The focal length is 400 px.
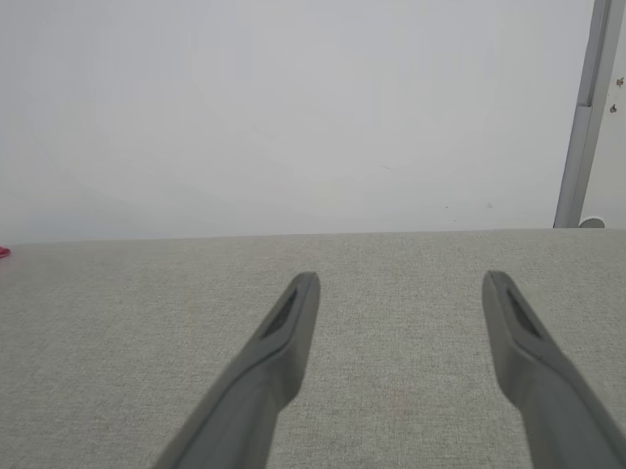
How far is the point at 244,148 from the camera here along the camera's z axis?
22.53 inches

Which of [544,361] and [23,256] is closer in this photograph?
[544,361]

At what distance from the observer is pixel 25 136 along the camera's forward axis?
2.018 ft

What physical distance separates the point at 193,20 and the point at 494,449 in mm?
536

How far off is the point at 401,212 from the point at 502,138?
0.583 ft

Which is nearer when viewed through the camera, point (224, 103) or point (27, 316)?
point (27, 316)

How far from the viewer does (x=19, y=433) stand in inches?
10.90

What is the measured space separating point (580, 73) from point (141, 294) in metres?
0.556

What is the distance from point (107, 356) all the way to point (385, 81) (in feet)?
1.342

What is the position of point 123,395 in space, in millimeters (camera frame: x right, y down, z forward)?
(-120, 104, 287)

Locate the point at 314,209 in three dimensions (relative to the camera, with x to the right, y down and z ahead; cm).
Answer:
(0.3, -3.7, 60.2)

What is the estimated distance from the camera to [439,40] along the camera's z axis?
18.16 inches

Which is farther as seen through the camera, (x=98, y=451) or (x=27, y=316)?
(x=27, y=316)

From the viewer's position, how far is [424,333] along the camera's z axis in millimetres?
285

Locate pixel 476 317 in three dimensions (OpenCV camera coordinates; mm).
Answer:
(124, 64, 292)

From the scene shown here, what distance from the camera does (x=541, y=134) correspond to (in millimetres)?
494

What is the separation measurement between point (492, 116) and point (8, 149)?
2.221 ft

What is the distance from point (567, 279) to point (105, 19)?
596mm

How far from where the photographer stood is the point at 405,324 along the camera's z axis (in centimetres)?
29.6

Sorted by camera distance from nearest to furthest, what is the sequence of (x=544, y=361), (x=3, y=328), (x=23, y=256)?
1. (x=544, y=361)
2. (x=3, y=328)
3. (x=23, y=256)

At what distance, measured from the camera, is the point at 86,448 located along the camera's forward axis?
25.9 centimetres

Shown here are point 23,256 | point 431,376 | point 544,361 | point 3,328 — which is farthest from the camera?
point 23,256

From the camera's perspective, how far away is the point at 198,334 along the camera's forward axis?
0.323 m
